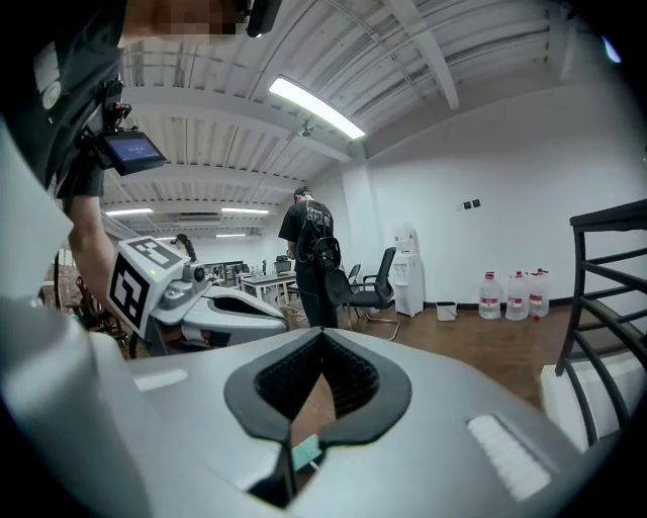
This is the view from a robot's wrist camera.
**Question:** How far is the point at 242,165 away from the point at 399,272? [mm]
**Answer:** 3297 mm

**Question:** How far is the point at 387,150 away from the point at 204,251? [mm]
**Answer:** 5020 mm

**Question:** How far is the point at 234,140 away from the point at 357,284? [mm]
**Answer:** 2719 mm

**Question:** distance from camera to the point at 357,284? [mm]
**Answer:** 1469 mm

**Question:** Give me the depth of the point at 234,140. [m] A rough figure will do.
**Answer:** 1.84 m

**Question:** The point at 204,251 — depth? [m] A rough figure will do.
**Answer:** 3.79 m

